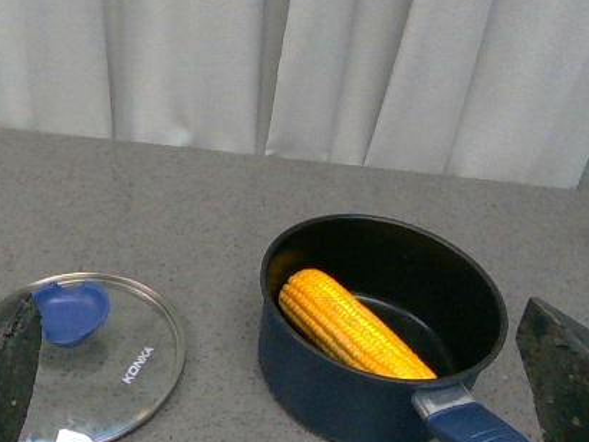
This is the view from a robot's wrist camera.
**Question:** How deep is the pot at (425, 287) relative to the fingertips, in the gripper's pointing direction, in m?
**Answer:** 0.297 m

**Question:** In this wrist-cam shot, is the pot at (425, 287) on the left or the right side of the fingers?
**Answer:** right

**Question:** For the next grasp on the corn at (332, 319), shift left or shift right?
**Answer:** right

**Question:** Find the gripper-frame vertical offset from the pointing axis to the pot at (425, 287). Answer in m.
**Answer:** down: 0.225 m

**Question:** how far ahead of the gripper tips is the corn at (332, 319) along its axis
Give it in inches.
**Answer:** 9.4 in

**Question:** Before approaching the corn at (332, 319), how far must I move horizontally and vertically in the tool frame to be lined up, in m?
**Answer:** right: 0.070 m and down: 0.208 m

